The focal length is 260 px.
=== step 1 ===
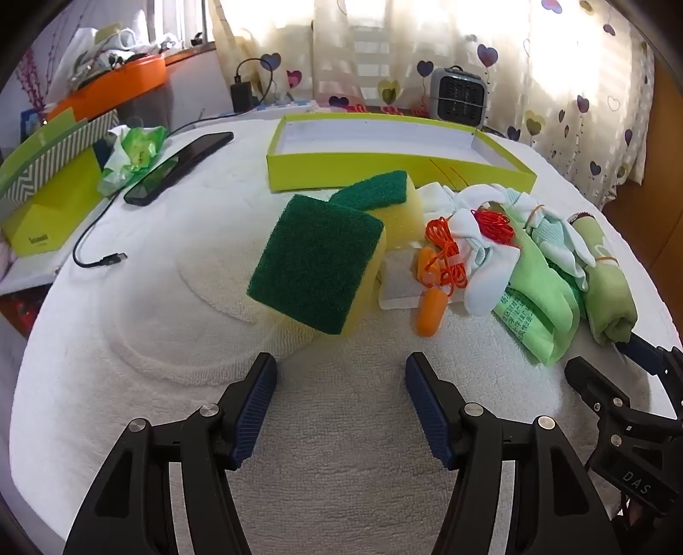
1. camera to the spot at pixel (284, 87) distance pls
0.451 m.
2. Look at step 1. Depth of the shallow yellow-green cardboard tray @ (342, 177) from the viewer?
0.212 m.
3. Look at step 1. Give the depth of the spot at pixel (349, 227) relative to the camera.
0.112 m.
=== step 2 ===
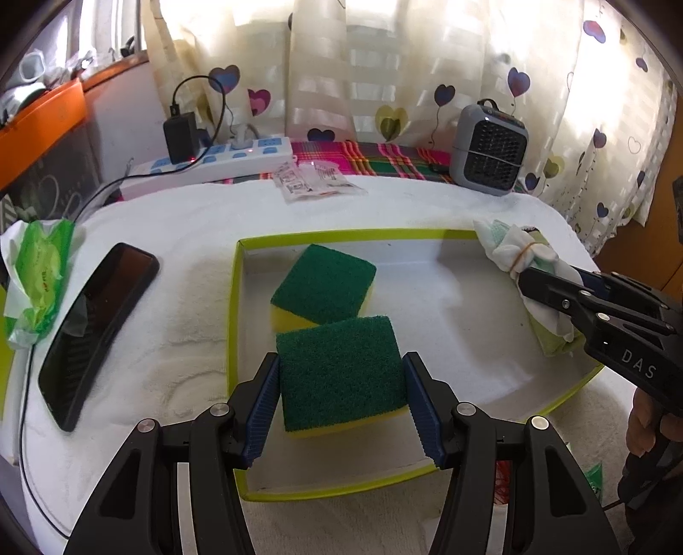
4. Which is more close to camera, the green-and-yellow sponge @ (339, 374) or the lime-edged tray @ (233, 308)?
The green-and-yellow sponge.
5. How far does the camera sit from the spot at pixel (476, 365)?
0.159 m.
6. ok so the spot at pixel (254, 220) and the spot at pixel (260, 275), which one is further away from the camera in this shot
The spot at pixel (254, 220).
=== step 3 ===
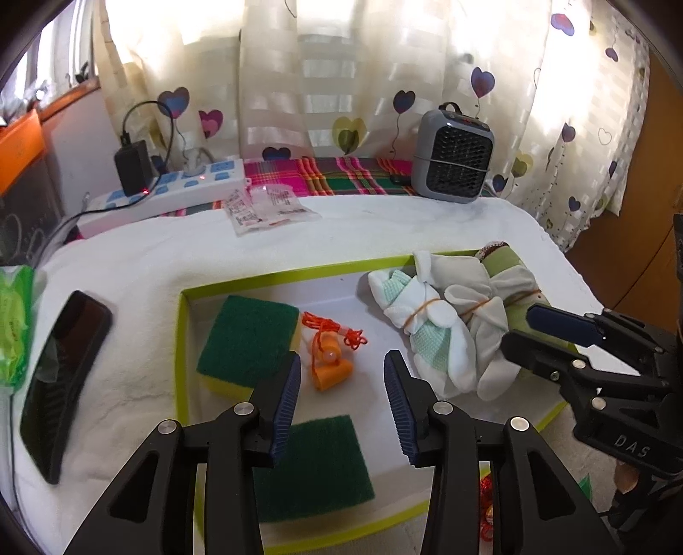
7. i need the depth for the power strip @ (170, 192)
0.258 m.
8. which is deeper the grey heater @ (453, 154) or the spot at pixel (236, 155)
The spot at pixel (236, 155).
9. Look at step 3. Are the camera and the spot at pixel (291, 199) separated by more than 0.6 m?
No.
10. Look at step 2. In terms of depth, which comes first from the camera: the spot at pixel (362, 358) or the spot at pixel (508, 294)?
The spot at pixel (362, 358).
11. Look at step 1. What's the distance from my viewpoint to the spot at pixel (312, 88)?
0.474 m.
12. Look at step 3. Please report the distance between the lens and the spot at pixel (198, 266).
0.201 m.
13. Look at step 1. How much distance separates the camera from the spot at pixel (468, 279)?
0.131 m.
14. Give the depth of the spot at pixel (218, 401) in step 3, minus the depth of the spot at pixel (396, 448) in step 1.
0.038 m.
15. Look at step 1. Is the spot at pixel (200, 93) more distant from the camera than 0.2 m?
Yes.
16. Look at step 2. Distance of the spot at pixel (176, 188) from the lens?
0.252 m.
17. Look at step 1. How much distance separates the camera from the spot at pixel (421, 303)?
0.136 m.
